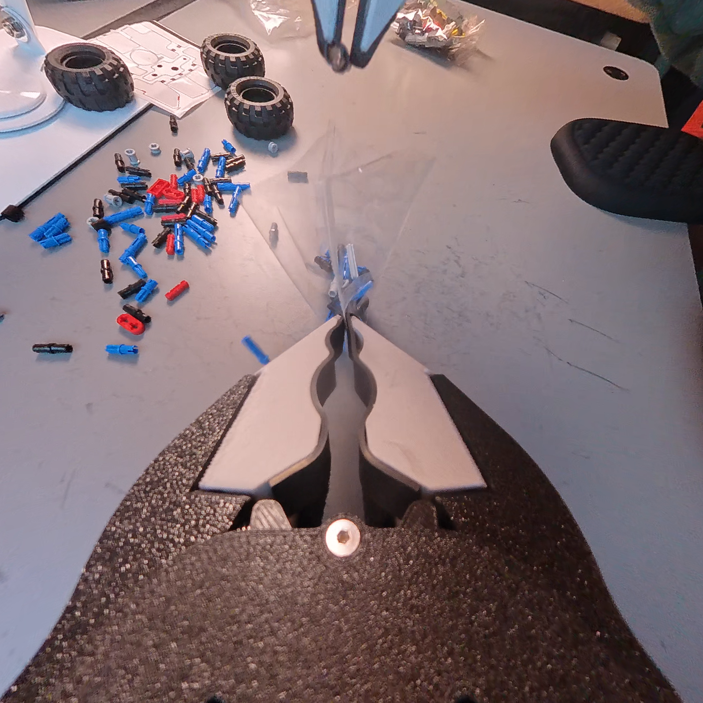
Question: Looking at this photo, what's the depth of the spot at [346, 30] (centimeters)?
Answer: 34.5

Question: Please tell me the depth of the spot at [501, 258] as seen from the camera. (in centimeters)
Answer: 23.3

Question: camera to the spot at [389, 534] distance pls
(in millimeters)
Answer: 54

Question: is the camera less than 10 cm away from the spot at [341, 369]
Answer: No

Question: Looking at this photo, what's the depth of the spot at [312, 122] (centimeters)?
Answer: 27.9

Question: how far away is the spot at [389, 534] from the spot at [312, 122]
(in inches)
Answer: 13.4

